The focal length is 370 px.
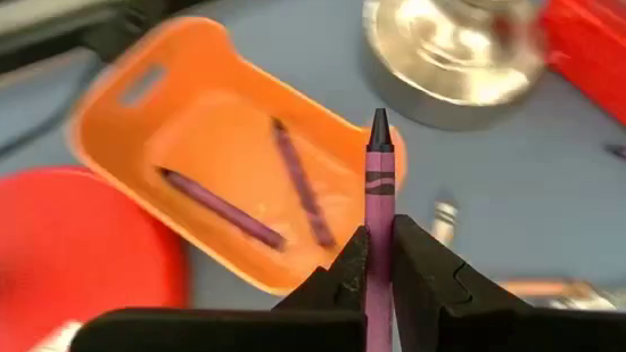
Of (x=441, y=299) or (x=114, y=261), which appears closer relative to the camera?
(x=441, y=299)

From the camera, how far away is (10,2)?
0.895 ft

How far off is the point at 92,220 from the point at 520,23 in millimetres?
300

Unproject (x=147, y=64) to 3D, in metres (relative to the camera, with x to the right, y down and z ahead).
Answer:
(-0.093, -0.063, 0.209)

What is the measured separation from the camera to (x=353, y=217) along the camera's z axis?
232mm

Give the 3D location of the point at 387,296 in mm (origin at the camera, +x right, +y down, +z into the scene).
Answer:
(18, 29, 88)

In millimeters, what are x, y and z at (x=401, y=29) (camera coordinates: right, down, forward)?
(60, -99, 244)

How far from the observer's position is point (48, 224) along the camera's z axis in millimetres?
202

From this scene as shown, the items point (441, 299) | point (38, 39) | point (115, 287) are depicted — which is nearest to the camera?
point (441, 299)

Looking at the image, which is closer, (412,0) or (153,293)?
(153,293)

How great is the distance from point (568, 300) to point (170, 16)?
1.101ft

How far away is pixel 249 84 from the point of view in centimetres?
24.0

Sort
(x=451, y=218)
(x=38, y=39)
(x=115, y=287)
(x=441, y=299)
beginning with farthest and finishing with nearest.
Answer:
(x=38, y=39) > (x=451, y=218) > (x=115, y=287) > (x=441, y=299)

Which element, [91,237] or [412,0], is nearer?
[91,237]

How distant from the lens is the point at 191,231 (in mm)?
216

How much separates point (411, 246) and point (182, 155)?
0.641 feet

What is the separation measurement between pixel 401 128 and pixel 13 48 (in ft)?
0.890

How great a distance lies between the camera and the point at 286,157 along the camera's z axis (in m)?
0.242

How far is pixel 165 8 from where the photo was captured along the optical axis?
0.265 metres

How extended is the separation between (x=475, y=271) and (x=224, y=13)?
284mm

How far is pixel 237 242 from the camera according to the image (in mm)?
224

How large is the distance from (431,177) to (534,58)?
4.24 inches

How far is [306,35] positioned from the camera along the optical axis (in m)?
0.285
